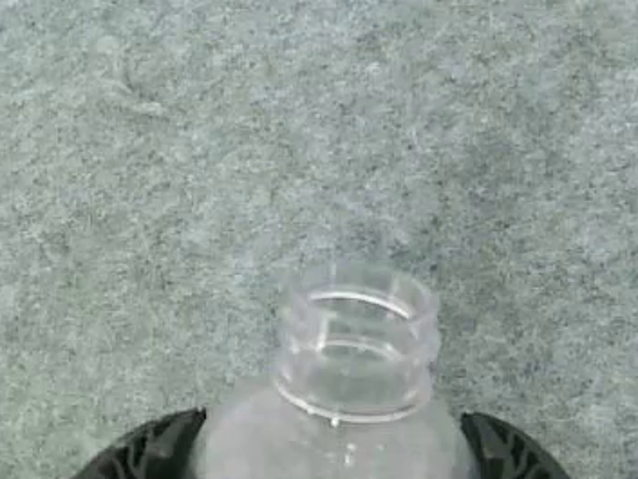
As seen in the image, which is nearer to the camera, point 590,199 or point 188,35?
point 590,199

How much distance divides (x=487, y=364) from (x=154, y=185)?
0.117m

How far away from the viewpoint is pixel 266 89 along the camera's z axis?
0.262m

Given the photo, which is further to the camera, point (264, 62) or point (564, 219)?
point (264, 62)

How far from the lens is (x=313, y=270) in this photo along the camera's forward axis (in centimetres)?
23.4

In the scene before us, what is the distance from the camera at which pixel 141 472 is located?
116 mm

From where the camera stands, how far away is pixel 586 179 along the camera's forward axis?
22.6 cm

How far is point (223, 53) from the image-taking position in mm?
271

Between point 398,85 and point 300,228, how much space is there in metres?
0.054

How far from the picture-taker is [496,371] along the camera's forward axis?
0.689 feet

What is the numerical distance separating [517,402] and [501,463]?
9.2 cm

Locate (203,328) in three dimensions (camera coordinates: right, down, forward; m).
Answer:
(-0.034, 0.026, 0.237)

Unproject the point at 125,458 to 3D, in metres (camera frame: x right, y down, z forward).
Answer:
(-0.029, 0.033, 0.121)

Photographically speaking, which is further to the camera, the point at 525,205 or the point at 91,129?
the point at 91,129

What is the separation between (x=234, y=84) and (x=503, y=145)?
0.289 ft

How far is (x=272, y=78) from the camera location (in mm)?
263

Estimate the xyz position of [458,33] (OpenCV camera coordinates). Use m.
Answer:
(0.043, -0.063, 0.254)

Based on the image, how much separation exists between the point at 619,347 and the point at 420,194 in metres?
0.069

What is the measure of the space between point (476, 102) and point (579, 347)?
80 millimetres

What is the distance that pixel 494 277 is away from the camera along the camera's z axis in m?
0.220

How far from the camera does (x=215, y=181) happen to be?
0.829 feet
